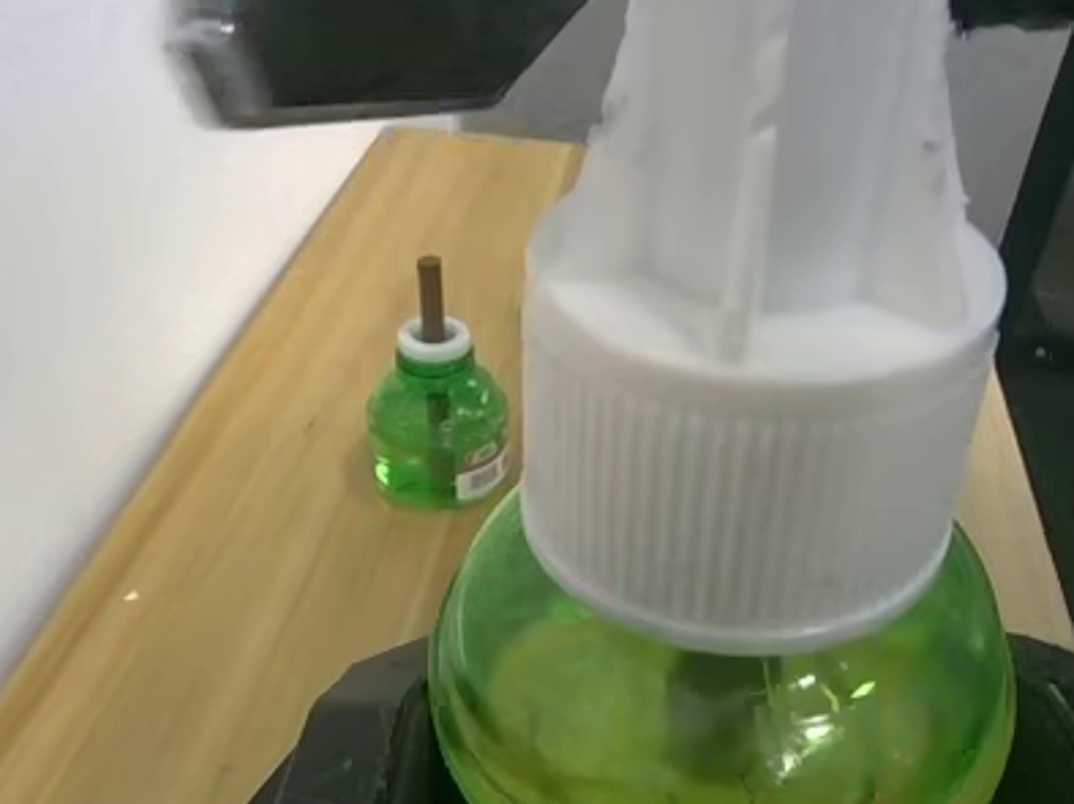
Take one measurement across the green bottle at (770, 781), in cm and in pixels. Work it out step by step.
True span ≈ 3.7 cm
Opposite edges: (442, 751), (987, 802)
Apparent span = √((987 − 442)² + (802 − 751)²) = 547 px
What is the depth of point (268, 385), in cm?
36.9
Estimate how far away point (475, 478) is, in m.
0.318
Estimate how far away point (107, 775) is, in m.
0.249
